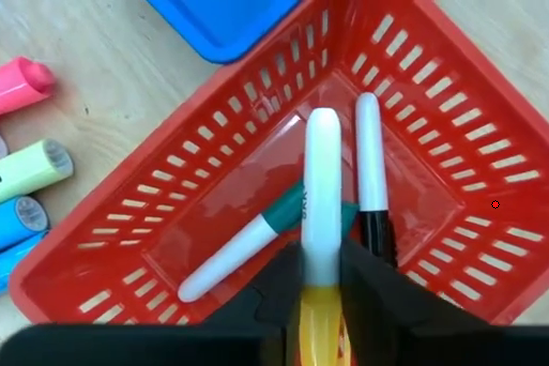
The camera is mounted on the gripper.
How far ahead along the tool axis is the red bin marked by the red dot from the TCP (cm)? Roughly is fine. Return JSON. {"estimate_cm": 3}
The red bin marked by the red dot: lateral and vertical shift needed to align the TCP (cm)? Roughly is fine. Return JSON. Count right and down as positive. {"right_cm": 7, "down_cm": 0}
